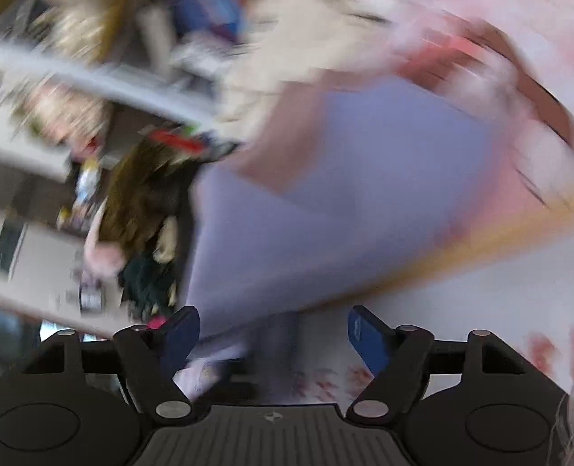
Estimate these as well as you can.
**Could you check which is nearer to the camera, the spot at column 218, row 16 or the spot at column 64, row 107?**
The spot at column 218, row 16.

**camera to the spot at column 22, row 150 distance pls**
1.183 m.

**Depth to the spot at column 36, row 214, please.**
1.958 m.

**Judge whether the spot at column 309, row 50 lies more than 0.28 m away from the camera.**
Yes.

**From this vantage point, how far off is the spot at column 245, row 121?**
0.498 m.

**Distance between the spot at column 22, row 150 and the spot at column 245, row 121 please**
1.376 m.

